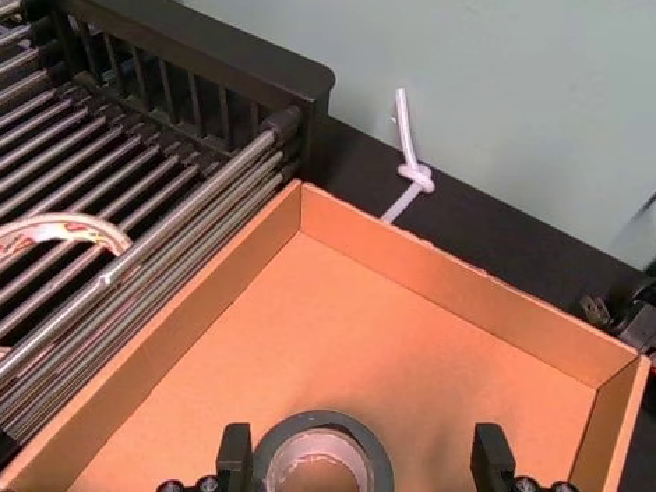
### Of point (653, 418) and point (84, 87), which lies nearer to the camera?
point (653, 418)

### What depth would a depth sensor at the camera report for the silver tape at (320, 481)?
approximately 23.8 cm

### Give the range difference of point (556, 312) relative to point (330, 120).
approximately -14.2 cm

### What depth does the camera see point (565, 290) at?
approximately 31.4 cm

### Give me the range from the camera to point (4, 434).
approximately 19.4 cm

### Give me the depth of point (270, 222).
approximately 29.2 cm

